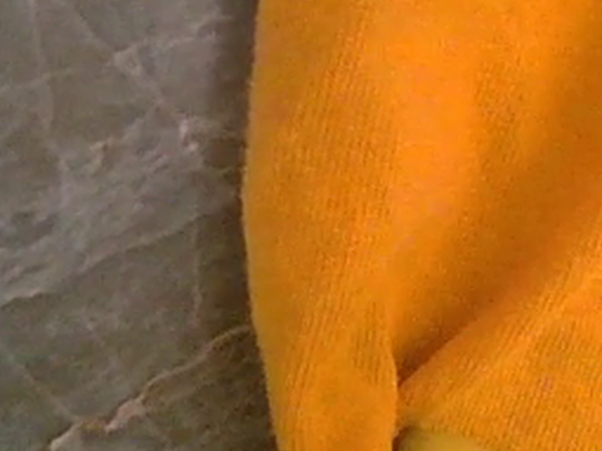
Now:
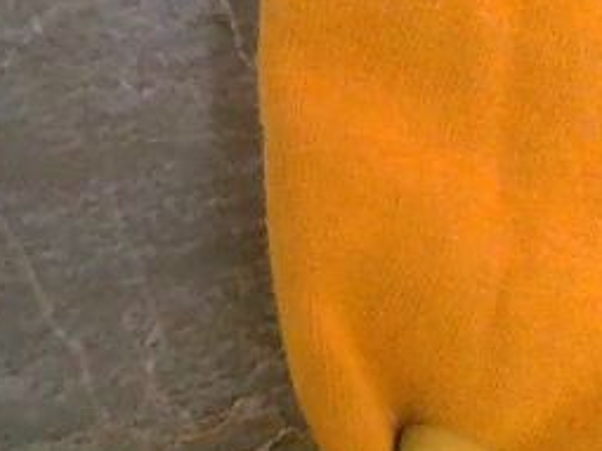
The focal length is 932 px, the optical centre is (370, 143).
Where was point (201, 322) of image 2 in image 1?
moved
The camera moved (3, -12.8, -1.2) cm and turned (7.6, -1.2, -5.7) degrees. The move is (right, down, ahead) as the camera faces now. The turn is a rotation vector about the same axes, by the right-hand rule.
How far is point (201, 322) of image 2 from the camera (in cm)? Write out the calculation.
Match in image 1: it moved, so can't triangulate
Estimated depth ≈ 8.9 cm
